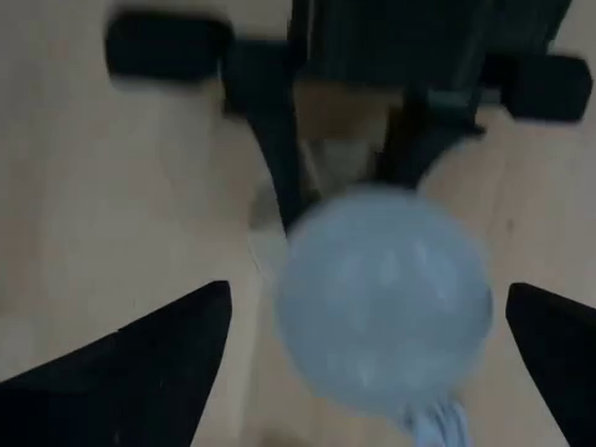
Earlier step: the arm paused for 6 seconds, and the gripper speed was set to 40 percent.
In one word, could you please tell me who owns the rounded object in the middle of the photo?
Unknown
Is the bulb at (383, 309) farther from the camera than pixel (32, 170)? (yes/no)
No.
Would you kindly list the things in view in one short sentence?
I can see a pale rounded object with a ridged end, two dark gripper jaws, a dark structure with arms, and a light brown surface.
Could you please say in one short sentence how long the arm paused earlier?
The arm paused for 6 seconds.
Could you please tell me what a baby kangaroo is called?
A joey
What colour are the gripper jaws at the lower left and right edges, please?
Black
